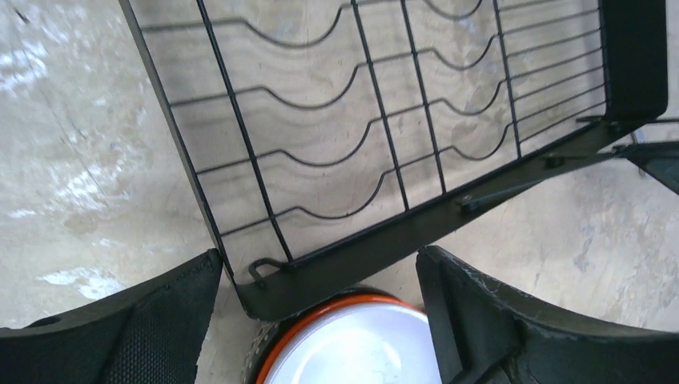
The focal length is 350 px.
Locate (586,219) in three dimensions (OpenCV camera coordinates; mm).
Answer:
(280, 28, 394)

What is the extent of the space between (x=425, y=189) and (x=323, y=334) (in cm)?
13.6

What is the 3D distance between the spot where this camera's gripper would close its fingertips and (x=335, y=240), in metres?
0.097

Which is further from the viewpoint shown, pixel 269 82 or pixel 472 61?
pixel 472 61

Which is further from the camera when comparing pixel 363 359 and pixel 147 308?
pixel 363 359

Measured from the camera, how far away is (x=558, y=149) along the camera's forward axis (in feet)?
1.115

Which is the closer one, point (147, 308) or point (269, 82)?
point (147, 308)

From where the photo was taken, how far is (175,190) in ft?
0.639

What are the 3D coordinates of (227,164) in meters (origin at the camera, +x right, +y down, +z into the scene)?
(-0.070, -0.019, 0.207)

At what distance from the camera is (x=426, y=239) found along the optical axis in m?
0.215

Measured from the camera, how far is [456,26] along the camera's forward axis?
0.279 metres

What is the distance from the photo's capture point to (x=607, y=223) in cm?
41.6

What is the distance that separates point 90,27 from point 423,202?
237 millimetres

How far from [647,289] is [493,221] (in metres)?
0.350

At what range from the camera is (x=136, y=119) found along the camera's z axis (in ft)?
0.599

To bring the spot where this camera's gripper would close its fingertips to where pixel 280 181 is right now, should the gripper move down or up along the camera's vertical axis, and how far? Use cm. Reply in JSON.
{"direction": "up", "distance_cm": 3.4}

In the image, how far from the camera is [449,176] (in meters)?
0.290

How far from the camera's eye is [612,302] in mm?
441

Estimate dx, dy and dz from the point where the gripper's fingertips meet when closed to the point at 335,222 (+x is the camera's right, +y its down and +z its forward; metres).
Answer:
(0.001, -0.006, 0.096)

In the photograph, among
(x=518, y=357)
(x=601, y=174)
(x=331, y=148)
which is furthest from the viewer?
(x=601, y=174)

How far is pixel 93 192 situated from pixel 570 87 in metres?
0.425

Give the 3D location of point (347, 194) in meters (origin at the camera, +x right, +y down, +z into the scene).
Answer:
(0.002, 0.000, 0.247)

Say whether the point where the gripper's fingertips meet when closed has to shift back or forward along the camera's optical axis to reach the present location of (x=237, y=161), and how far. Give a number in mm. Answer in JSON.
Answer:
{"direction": "forward", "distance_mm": 61}

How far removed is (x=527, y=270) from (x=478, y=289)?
298 millimetres

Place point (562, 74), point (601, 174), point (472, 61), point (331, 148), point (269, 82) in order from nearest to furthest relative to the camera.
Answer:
point (269, 82), point (331, 148), point (472, 61), point (562, 74), point (601, 174)

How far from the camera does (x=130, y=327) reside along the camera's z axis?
84mm

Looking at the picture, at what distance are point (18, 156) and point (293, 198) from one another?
0.140 metres
